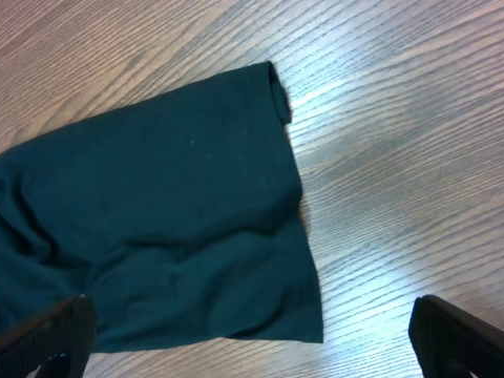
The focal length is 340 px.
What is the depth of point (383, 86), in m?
0.321
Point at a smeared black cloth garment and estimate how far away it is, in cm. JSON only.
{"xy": [132, 210], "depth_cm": 40.1}
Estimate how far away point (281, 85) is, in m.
0.343
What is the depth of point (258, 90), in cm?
34.0
